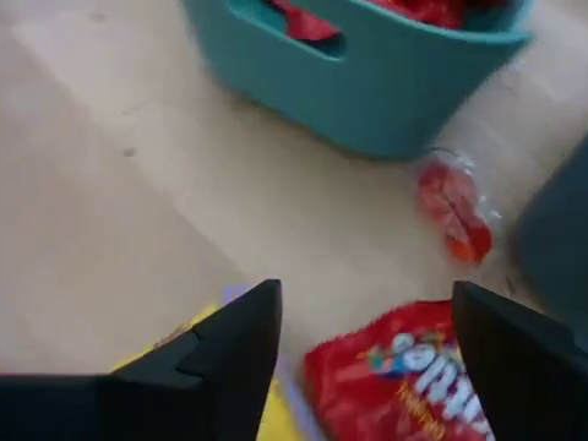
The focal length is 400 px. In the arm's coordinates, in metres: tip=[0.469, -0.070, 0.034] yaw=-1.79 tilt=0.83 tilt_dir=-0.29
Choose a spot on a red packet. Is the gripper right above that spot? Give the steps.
Red packet: at (409, 365)
Going straight down, the gripper lands at: (350, 324)
Error right in the image: about 0.016 m
Error up in the image: about -0.016 m
Image right, in the arm's axes = (cos(yaw), sin(yaw)) = (cos(-1.79), sin(-1.79)) = (-0.217, -0.976)
Image up, in the arm's axes = (-sin(yaw), cos(yaw)) = (0.976, -0.217)
Move = error right * image right + error up * image up = 0.016 * (-0.217, -0.976) + (-0.016) * (0.976, -0.217) = (-0.019, -0.012) m
Goal = tip + move = (0.469, -0.070) + (-0.019, -0.012) = (0.450, -0.082) m
Distance to move = sqrt((-0.019)^2 + (-0.012)^2) = 0.022 m
Lined up (within 0.02 m)? 0.022 >= 0.02, so no
